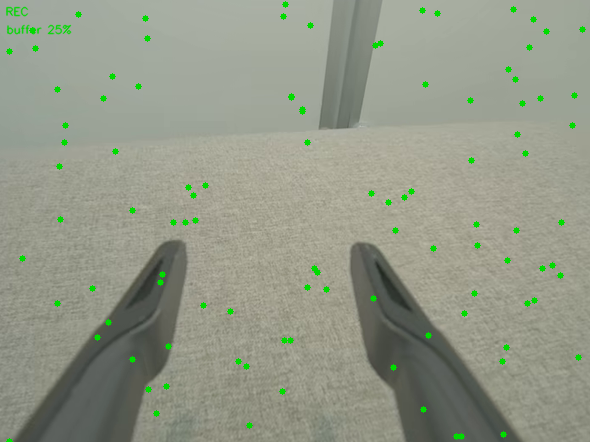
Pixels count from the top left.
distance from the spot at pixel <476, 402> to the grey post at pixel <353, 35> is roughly 635 millimetres
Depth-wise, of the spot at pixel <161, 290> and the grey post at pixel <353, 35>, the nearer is the spot at pixel <161, 290>.
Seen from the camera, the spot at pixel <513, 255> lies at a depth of 222 millimetres.
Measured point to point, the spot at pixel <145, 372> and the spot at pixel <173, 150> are 262 millimetres apart.
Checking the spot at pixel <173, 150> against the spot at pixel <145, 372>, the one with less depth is the spot at pixel <145, 372>.
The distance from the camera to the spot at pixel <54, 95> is 546 millimetres.
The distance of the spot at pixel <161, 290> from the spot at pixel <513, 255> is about 198 millimetres.
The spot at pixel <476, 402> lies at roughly 68 millimetres from the camera.
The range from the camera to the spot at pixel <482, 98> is 738 millimetres.
